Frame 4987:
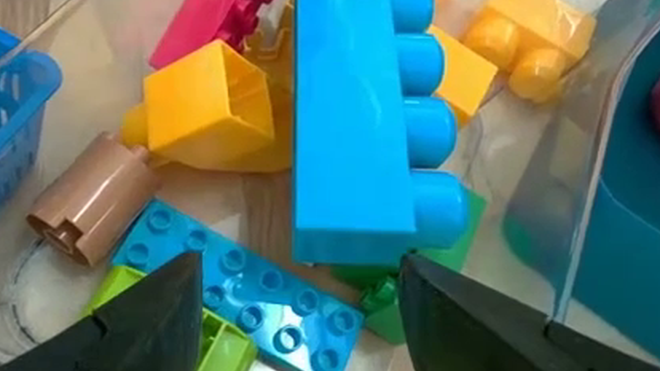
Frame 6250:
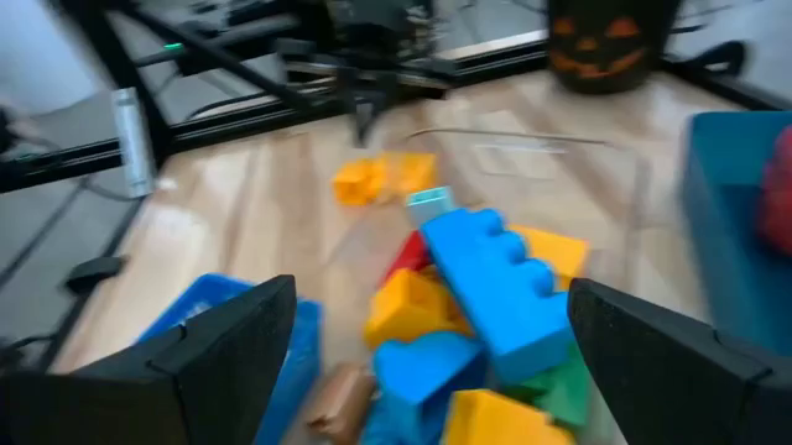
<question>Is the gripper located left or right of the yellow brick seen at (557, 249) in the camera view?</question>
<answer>left</answer>
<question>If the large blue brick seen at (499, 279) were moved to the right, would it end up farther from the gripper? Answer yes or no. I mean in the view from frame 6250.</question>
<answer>yes</answer>
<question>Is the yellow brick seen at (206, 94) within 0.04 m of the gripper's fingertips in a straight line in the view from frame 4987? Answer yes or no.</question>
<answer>no</answer>
